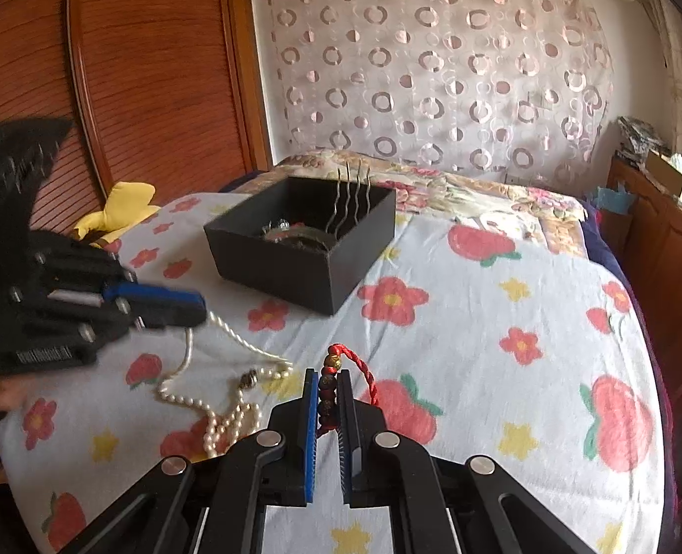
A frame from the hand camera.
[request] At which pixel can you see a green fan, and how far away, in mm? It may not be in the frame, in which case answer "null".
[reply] null
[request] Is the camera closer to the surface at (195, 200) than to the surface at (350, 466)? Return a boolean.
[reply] false
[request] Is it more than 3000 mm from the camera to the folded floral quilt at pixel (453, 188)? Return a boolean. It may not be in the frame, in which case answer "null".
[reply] false
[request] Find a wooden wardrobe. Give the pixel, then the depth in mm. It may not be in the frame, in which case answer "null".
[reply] (155, 84), 738 mm
